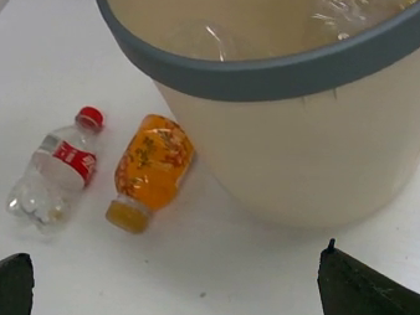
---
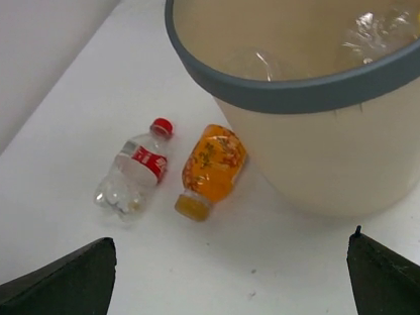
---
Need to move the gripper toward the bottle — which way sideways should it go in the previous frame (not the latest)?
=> Left.
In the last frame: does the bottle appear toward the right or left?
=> Left.
